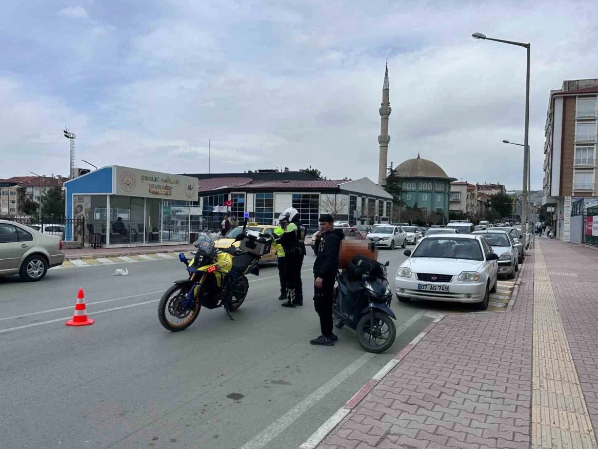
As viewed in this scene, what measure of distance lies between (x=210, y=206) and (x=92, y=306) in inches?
2056

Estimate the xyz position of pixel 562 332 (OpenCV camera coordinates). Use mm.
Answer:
(4059, 1665, 7395)

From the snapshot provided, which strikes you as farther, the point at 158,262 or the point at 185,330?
the point at 158,262

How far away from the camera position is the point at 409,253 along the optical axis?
35.5 ft

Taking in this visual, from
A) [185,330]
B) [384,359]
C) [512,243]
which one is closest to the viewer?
[384,359]

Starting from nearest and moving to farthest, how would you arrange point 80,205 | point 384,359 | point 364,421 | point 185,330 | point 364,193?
1. point 364,421
2. point 384,359
3. point 185,330
4. point 80,205
5. point 364,193

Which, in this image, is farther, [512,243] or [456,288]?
[512,243]

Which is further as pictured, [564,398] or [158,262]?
[158,262]

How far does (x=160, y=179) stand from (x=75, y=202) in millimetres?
4177

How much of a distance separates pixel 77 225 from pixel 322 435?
21.0 meters

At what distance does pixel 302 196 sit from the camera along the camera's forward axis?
176 feet

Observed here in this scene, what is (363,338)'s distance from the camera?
6.21 meters

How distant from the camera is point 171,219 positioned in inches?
1032

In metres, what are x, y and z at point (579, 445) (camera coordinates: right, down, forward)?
(2.12, 1.67, 3.64)

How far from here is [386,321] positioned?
6127mm

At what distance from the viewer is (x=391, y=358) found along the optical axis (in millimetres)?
5832

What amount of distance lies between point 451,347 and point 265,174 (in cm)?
6097

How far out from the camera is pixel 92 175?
22.0 meters

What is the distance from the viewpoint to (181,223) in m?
27.0

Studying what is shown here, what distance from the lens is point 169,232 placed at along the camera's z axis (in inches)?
1024

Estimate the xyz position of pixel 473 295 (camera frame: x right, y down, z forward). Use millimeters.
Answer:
(3222, 1306, 8866)

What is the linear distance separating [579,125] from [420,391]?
6086 cm

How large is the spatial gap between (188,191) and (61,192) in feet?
134
